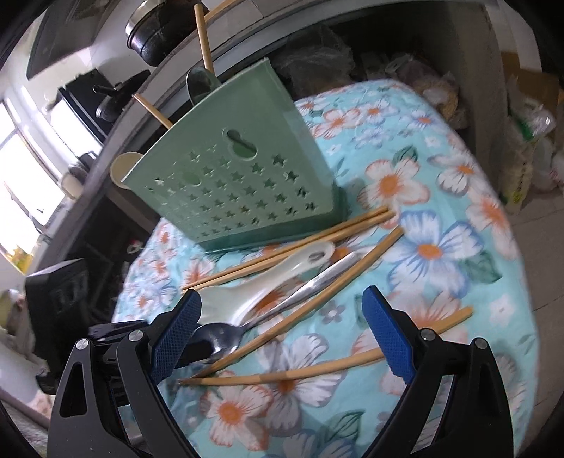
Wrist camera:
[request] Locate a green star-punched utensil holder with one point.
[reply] (239, 183)
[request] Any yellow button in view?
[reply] Nope.
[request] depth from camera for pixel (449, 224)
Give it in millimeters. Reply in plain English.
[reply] I'd say 113 mm.
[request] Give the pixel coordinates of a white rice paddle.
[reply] (267, 285)
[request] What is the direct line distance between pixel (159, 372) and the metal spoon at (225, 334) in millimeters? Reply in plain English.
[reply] My estimate is 109 mm.
